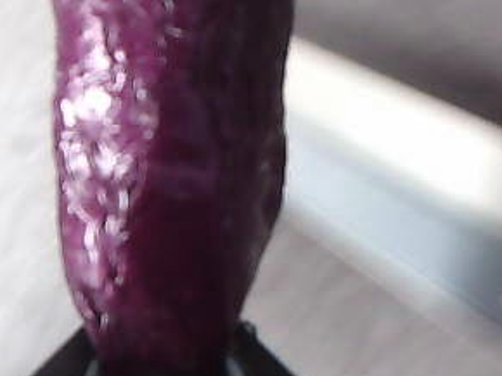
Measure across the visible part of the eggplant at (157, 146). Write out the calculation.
Real size: about 3.1 cm
Edges: (54, 146), (284, 146)
Size in the image = 284 - 54 = 230 px
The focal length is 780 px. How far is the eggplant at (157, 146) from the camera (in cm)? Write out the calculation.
Distance from the camera = focal length * real size / size in the image = 780 * 3.1 / 230 = 10.5 cm
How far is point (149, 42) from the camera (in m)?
0.10
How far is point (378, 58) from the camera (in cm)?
26.2
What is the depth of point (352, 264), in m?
0.25
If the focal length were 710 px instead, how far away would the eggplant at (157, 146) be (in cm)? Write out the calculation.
Distance from the camera = focal length * real size / size in the image = 710 * 3.1 / 230 = 9.6 cm
